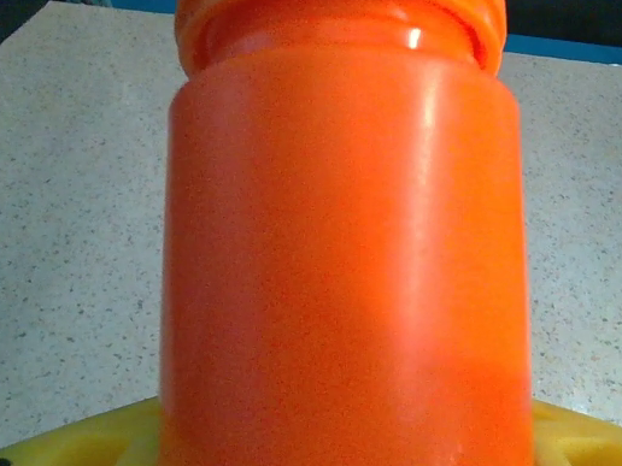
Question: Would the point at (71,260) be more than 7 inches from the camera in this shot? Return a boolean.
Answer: true

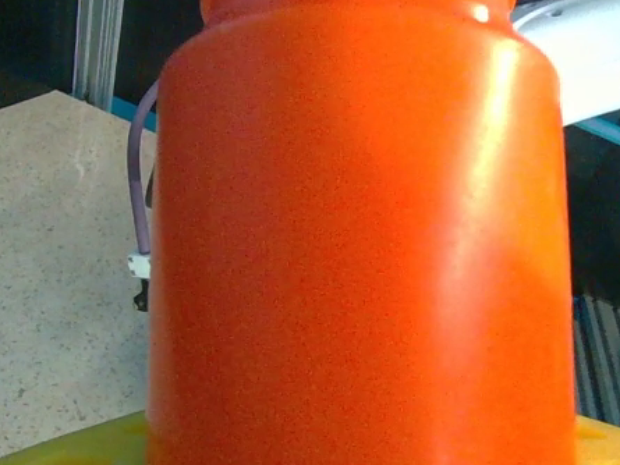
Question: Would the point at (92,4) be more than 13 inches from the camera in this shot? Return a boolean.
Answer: true

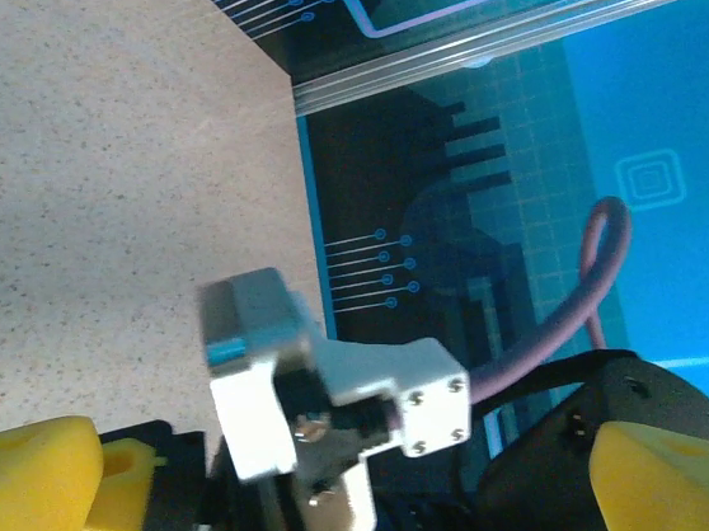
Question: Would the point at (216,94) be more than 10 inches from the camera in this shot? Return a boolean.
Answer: true

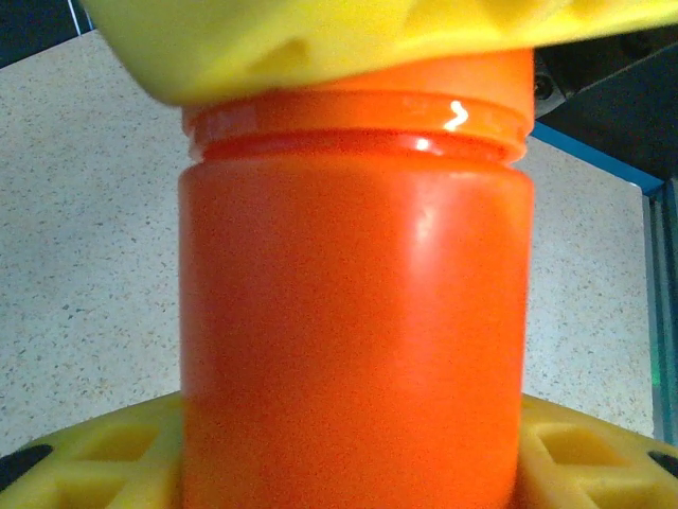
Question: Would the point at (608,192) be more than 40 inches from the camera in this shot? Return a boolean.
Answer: false

